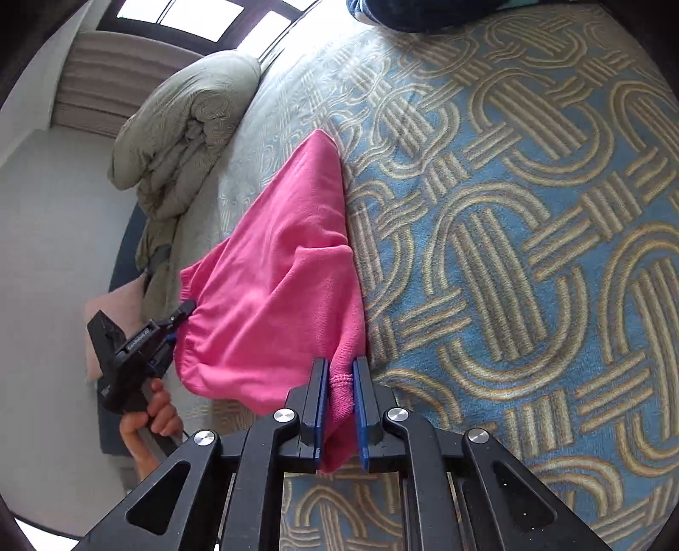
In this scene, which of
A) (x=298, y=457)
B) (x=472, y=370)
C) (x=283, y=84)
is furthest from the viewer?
(x=283, y=84)

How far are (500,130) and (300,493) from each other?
25.5 centimetres

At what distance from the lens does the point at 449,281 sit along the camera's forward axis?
0.107 metres

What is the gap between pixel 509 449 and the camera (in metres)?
0.071

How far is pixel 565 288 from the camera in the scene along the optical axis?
68 millimetres

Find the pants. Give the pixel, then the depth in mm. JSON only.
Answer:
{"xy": [279, 292], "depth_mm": 156}

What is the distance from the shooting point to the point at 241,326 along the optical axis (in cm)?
20.0

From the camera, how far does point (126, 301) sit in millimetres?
878

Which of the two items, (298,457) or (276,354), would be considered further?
(276,354)

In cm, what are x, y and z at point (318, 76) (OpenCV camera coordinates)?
(-3.2, -31.4, 27.1)

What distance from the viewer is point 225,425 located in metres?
0.269

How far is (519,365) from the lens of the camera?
0.078m

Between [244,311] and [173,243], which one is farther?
[173,243]

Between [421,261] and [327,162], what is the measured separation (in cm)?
10.5

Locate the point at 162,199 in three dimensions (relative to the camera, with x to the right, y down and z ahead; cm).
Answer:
(-74.7, -41.3, 85.2)

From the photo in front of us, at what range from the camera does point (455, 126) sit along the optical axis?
0.113m

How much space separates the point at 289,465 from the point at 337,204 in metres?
0.145

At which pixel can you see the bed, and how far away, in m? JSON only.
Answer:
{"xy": [530, 254], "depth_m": 0.081}

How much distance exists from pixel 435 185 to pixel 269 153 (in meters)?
0.285
